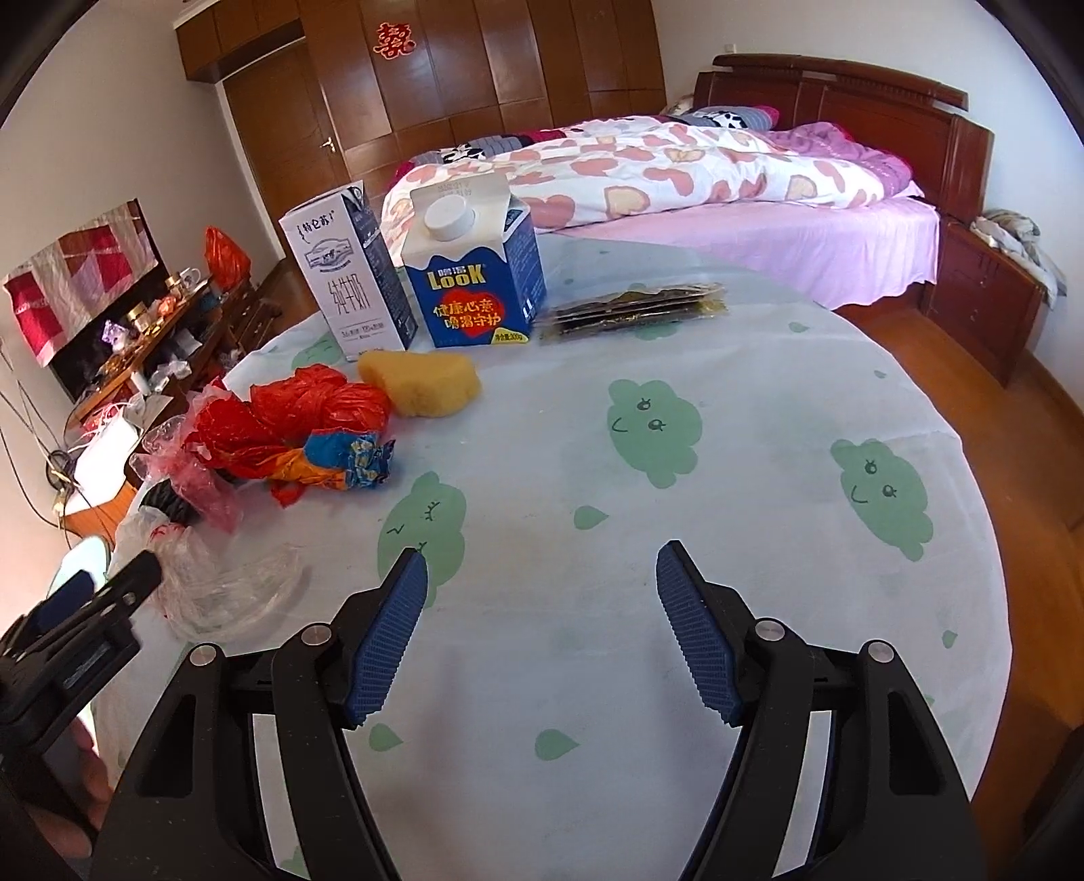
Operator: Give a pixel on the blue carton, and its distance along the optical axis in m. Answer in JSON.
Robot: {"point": [473, 272], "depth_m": 0.245}
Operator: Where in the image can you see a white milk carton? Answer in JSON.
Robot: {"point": [352, 272]}
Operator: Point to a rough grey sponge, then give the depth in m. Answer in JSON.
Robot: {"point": null, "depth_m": null}
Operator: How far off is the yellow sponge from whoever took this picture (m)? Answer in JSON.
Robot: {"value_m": 0.219}
